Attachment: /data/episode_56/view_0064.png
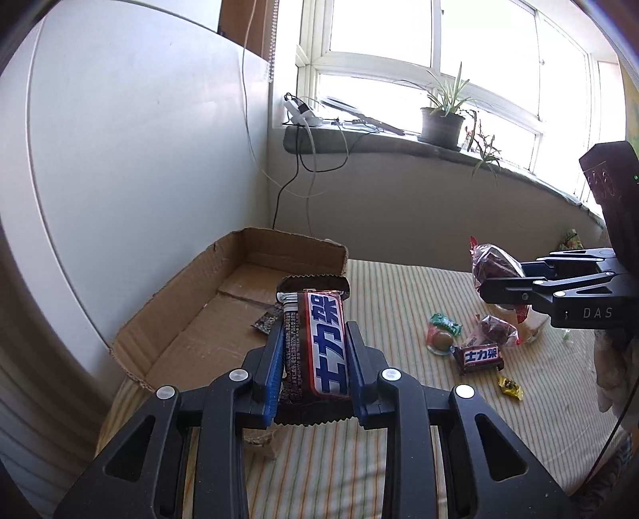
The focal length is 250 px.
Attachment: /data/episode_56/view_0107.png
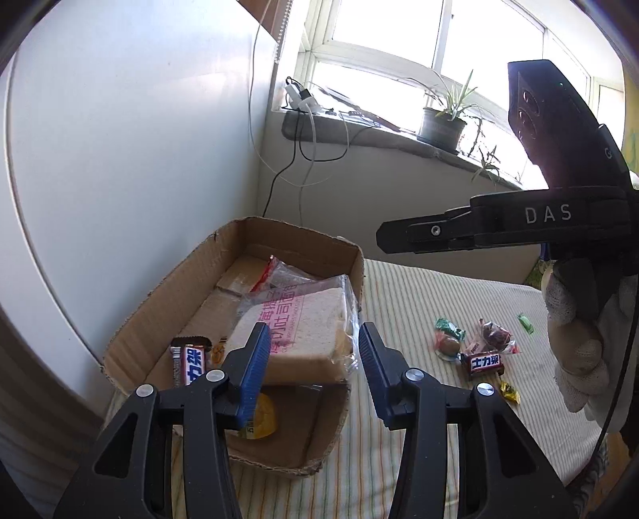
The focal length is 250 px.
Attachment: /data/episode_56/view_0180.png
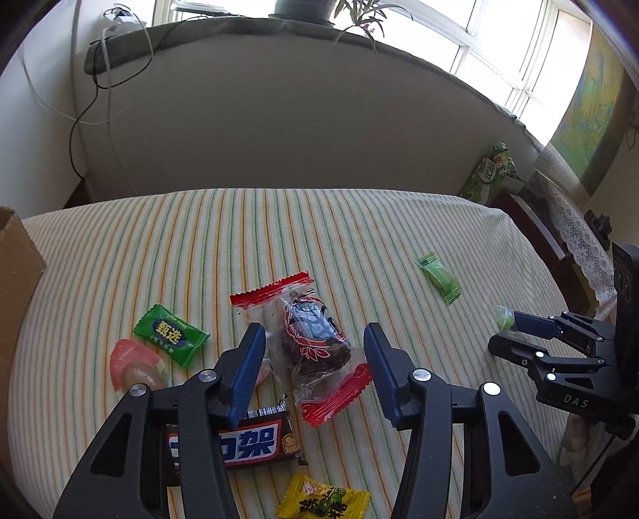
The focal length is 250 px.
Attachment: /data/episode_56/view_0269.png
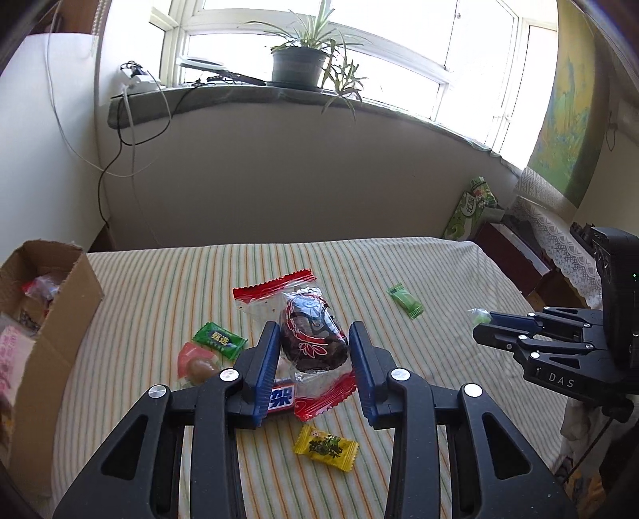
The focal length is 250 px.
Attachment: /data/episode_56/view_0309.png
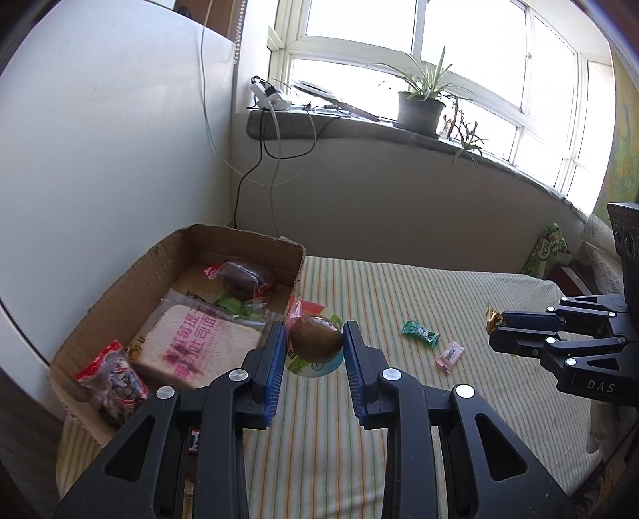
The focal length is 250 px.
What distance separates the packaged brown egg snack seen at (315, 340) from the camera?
Roughly 0.112 m
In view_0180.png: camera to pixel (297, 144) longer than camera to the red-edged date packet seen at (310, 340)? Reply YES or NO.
YES
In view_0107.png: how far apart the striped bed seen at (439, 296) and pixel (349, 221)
Roughly 0.398 m
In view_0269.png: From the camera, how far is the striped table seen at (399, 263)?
Roughly 0.328 m
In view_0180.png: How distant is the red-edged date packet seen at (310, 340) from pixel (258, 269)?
Roughly 0.075 m
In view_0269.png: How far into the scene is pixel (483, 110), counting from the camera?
Roughly 1.285 m
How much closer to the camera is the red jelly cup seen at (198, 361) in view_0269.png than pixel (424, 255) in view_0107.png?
0.586 m
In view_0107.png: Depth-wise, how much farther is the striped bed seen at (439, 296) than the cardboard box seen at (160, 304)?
Roughly 0.161 m
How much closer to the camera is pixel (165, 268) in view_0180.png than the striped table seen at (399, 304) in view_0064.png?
0.175 m
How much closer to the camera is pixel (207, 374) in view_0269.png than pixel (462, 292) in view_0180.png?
0.027 m
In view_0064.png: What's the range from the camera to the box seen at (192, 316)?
Roughly 0.269 m
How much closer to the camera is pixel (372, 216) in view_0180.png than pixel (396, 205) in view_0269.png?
0.523 m
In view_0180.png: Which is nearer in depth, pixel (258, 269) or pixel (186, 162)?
Pixel (258, 269)
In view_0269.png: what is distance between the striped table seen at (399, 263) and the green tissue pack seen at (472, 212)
Roughly 0.667 m
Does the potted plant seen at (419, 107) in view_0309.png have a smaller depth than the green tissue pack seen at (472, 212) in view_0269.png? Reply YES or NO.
YES
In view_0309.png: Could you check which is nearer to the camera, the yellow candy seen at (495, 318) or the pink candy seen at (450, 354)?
The yellow candy
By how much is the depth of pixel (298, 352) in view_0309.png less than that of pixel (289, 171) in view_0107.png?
0.499 m
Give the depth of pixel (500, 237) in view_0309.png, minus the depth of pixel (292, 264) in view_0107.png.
0.371 m
